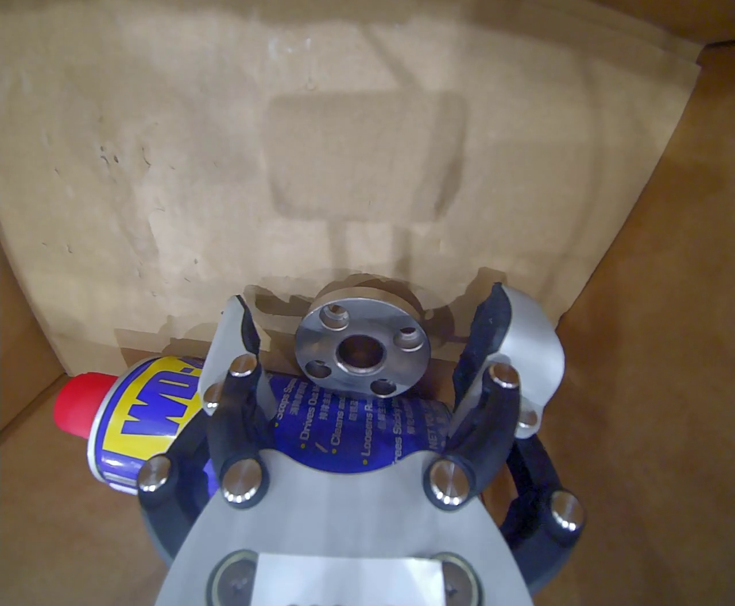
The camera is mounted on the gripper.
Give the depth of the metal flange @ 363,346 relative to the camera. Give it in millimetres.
118mm
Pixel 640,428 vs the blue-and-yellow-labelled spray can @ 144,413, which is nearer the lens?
pixel 640,428
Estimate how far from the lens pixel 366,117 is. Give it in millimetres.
88mm
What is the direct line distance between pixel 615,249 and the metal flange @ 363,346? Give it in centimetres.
11cm
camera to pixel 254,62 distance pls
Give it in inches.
3in
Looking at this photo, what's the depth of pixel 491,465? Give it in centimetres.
6cm
